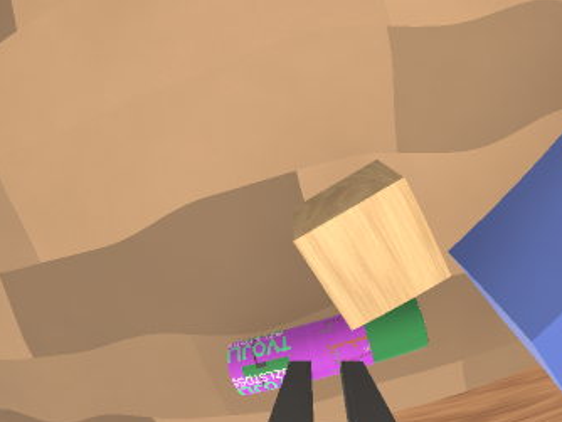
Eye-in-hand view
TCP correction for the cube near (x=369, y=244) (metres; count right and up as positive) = [0.009, 0.041]
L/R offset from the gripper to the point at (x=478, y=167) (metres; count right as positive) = 0.055
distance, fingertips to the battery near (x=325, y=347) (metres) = 0.010
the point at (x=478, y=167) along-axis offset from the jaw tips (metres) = 0.028
